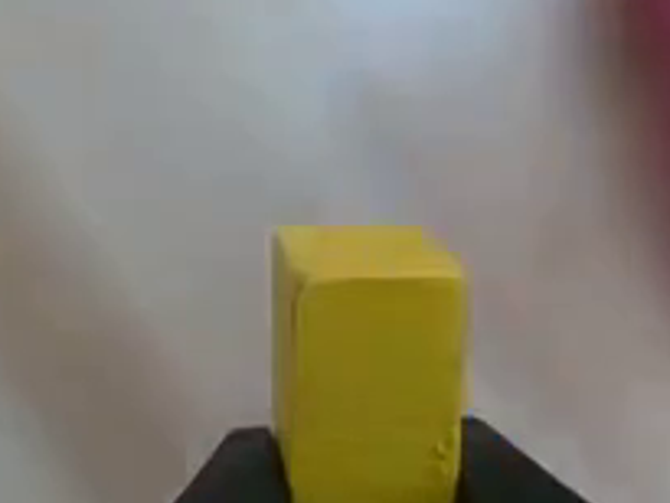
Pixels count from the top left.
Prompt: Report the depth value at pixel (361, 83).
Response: 10.2 inches

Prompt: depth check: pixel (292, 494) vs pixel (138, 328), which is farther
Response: pixel (138, 328)

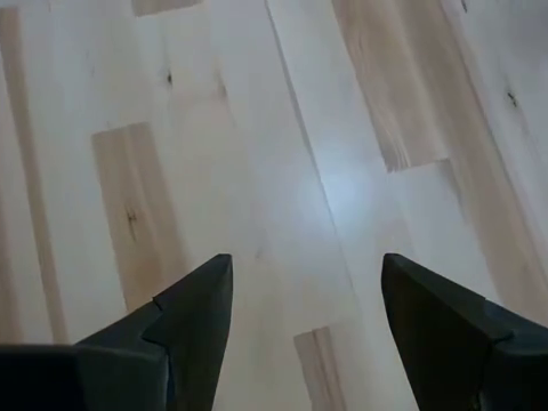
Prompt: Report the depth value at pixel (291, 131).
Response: 9.4 inches

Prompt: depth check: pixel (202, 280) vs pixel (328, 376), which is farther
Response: pixel (328, 376)

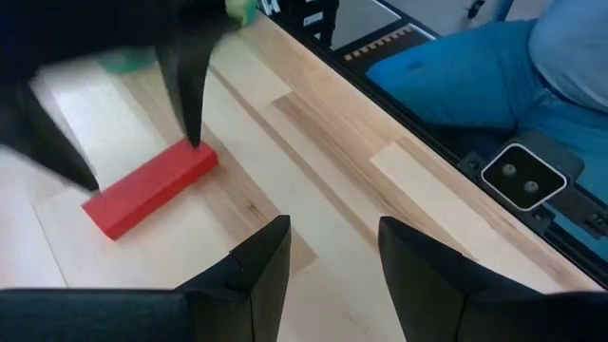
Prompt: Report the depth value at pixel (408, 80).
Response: 30.9 inches

